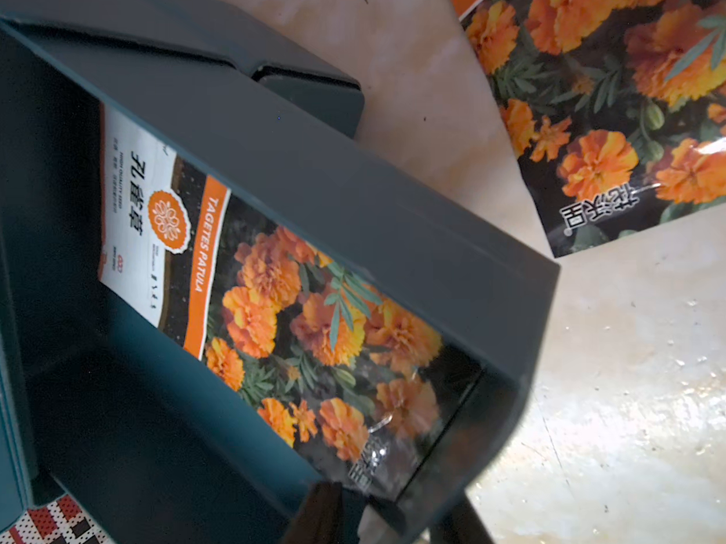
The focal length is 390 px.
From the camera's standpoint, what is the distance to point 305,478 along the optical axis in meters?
0.20

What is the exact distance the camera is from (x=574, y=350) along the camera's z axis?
0.575 ft

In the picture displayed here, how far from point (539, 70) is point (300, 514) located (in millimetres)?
166

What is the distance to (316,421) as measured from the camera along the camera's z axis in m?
0.15

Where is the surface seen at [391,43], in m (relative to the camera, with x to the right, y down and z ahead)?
(0.014, -0.101, 0.188)

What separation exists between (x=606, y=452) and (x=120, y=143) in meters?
0.24

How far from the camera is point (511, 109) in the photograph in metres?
0.17

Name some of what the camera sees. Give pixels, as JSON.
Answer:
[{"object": "drawer", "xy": [363, 200]}]

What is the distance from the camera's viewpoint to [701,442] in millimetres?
156

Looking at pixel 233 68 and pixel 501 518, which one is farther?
pixel 501 518

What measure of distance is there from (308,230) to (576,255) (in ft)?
0.45

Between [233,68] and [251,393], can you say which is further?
[251,393]

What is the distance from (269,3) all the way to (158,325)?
0.17 m

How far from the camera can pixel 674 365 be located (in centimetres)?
15.5

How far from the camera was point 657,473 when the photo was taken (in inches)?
6.61

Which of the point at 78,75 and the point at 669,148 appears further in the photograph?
the point at 669,148

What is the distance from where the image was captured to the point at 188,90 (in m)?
0.10

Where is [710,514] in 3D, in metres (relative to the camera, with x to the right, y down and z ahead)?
(0.153, 0.099, 0.160)
